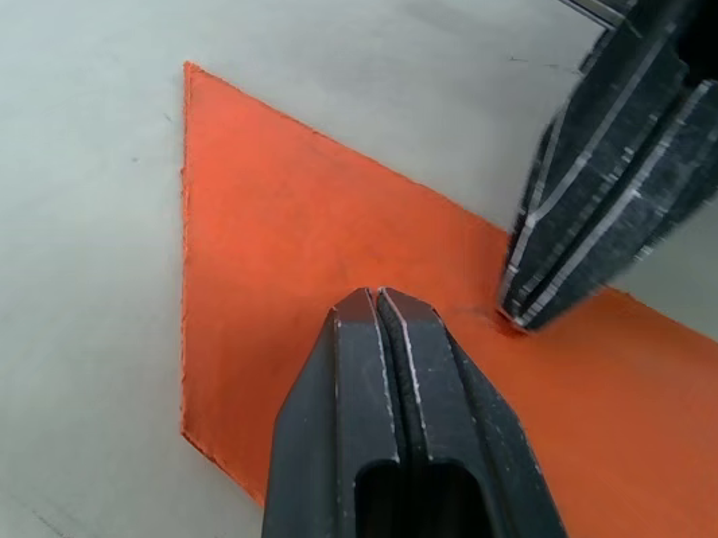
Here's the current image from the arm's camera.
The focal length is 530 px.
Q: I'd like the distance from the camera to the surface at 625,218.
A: Approx. 8.5 centimeters
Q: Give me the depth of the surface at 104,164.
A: Approx. 11.6 centimeters
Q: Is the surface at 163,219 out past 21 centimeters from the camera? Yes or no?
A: No
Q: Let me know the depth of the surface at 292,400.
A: Approx. 6.8 centimeters
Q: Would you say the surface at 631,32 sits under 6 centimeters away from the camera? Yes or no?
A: No
